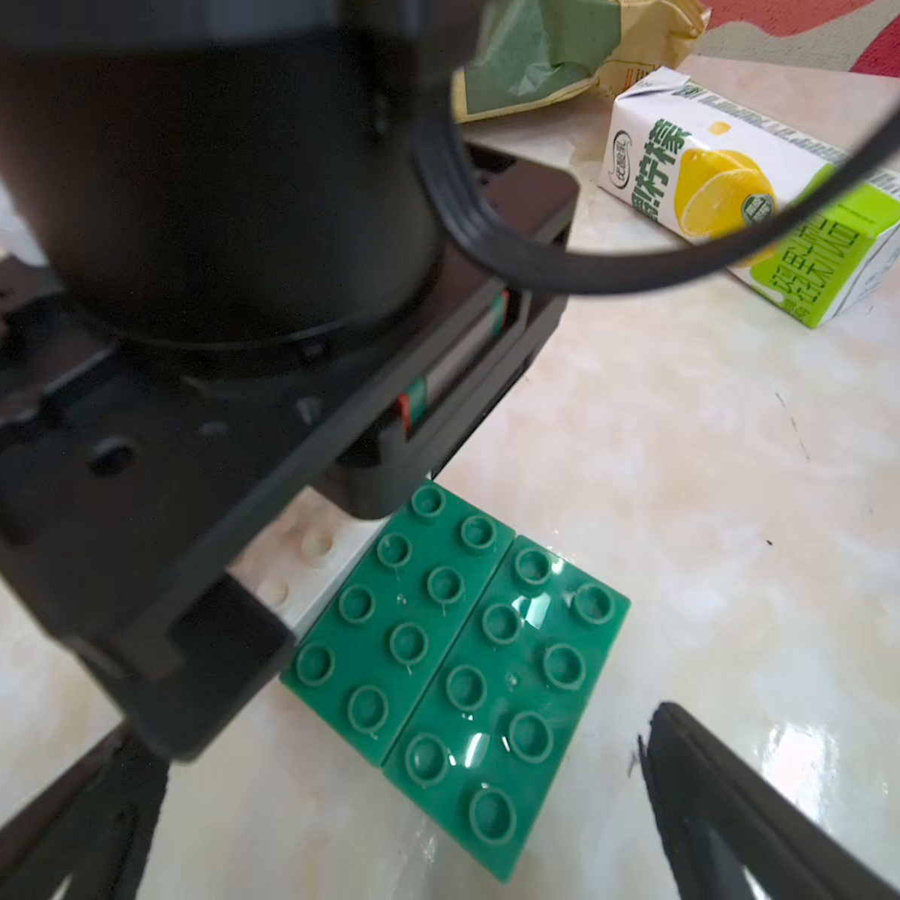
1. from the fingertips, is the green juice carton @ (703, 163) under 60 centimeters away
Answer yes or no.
yes
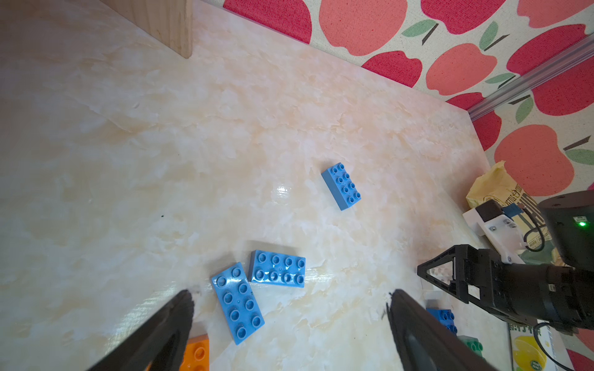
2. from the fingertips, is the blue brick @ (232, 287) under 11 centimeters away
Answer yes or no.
no
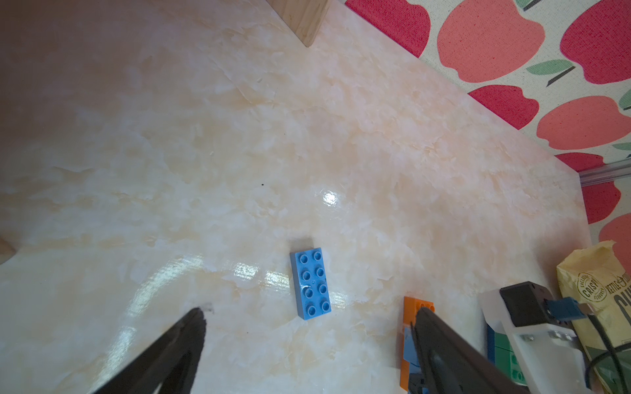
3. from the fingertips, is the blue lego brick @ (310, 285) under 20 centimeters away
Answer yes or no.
yes
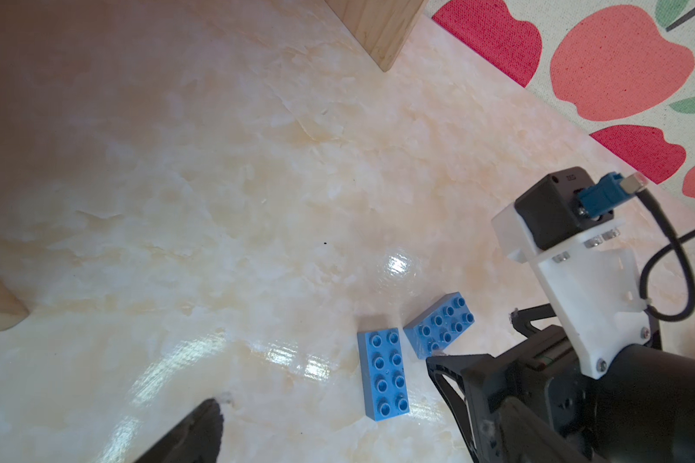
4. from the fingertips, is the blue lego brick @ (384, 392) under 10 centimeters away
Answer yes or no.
no
